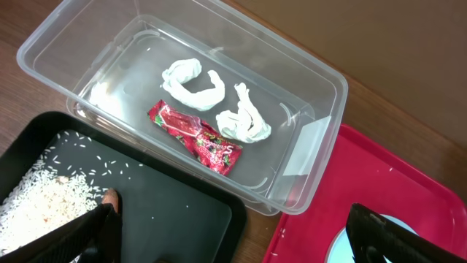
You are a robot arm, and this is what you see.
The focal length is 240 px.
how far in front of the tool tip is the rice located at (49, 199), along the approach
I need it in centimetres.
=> 14.1cm.
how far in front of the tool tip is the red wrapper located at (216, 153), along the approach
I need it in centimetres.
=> 20.6cm.
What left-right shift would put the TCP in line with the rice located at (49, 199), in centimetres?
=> 21.7cm left.
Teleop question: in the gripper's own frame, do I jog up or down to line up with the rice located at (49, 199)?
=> Down.
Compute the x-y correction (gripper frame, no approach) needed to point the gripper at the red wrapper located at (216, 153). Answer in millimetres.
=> 23mm left; 95mm down.
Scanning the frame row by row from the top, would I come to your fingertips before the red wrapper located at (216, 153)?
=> No.
